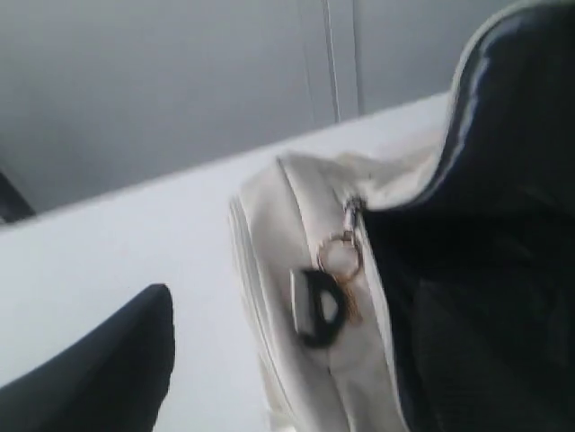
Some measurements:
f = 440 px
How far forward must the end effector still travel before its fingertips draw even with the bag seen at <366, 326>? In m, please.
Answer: 0.120 m.
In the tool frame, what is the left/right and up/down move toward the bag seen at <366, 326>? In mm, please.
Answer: Right 46 mm; down 93 mm.
